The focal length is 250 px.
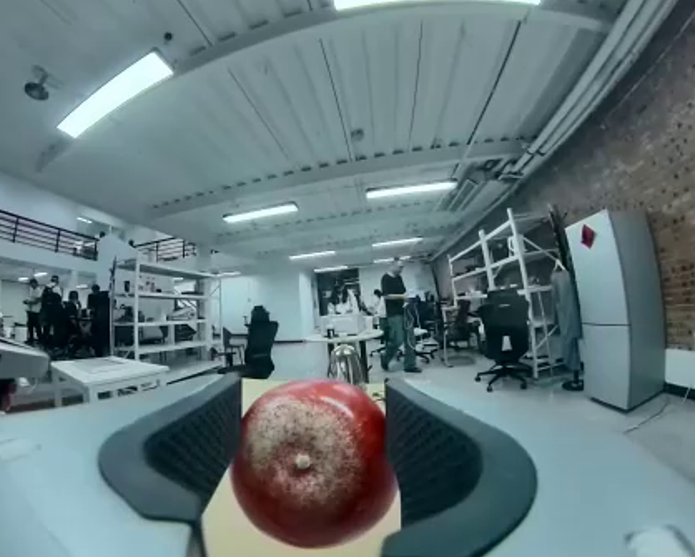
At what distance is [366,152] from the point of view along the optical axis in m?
2.787

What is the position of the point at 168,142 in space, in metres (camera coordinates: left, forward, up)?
(1.818, 1.954, 1.392)

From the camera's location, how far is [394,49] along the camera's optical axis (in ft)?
4.701

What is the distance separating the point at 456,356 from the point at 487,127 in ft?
11.812

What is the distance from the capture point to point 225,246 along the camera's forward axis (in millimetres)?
4610

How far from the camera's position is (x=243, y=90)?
1.605 m

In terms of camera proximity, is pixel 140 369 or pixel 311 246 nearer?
pixel 140 369

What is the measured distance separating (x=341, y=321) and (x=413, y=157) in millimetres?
2180

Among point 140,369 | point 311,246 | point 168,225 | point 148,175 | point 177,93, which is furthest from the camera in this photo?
point 311,246

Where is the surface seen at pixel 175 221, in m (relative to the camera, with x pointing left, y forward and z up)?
(3.077, 3.781, 0.983)

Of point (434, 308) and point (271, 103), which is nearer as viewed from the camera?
point (271, 103)

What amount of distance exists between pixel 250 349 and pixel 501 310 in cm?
286.7

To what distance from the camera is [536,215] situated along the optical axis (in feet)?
8.873

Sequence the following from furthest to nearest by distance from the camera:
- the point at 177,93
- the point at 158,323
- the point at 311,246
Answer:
the point at 311,246 > the point at 158,323 > the point at 177,93

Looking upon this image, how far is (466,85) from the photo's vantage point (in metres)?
1.825

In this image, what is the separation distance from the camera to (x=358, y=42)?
1349 mm

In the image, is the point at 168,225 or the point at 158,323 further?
the point at 168,225

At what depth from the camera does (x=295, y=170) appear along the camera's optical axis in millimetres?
2974

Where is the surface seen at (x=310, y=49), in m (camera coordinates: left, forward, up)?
(0.221, 1.350, 1.628)

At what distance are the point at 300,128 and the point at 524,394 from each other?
3.493m

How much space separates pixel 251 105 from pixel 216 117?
0.365 metres

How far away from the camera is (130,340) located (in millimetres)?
2927

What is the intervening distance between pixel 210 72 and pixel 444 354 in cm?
448.1
